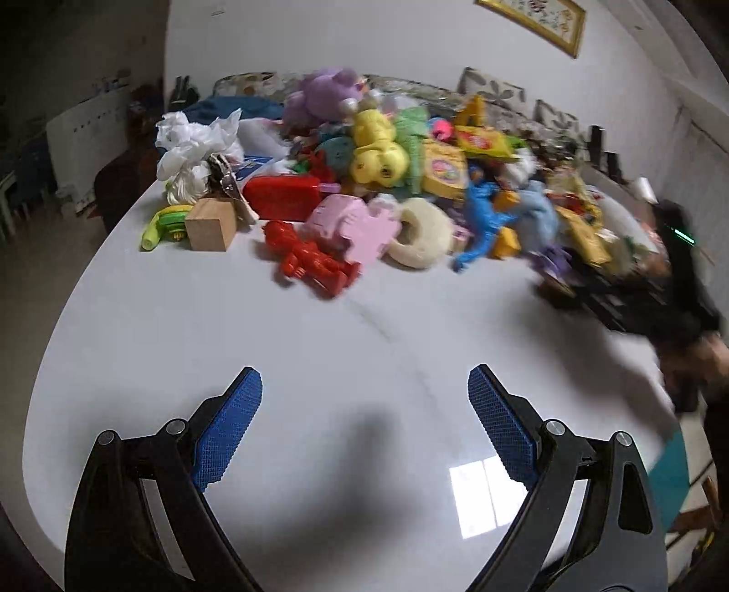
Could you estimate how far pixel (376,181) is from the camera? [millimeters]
About 238 millimeters.
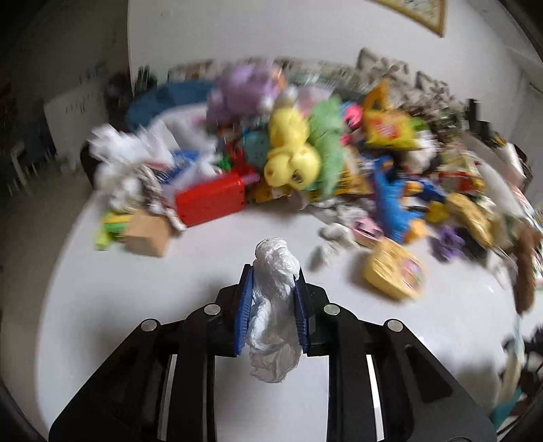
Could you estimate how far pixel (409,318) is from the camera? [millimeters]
About 148 millimeters.
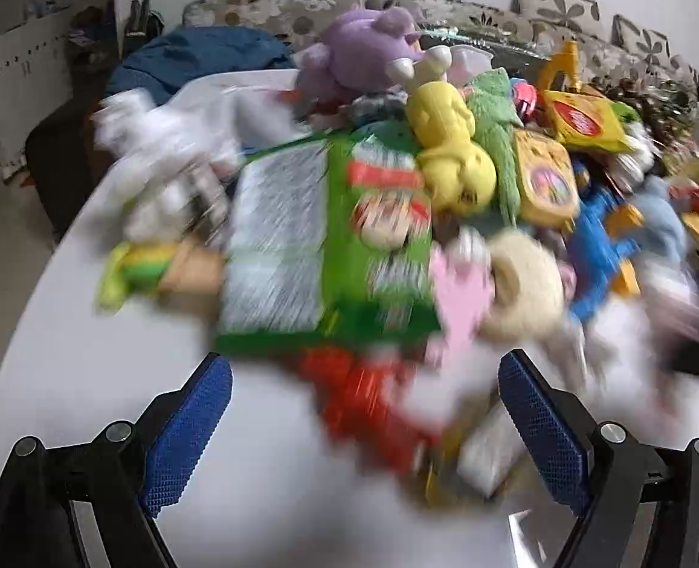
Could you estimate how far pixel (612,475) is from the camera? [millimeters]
About 55 millimeters.
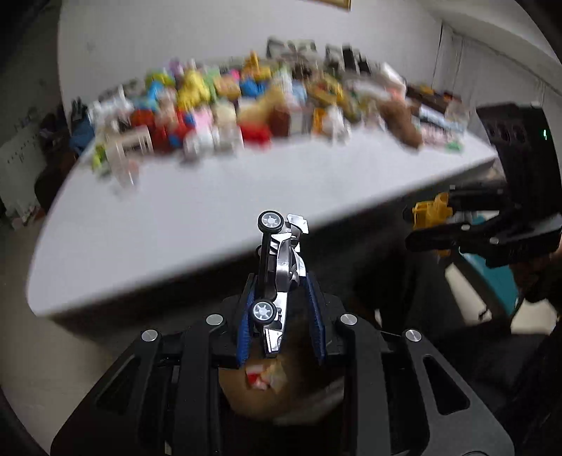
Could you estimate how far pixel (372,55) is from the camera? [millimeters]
About 1851 millimeters.
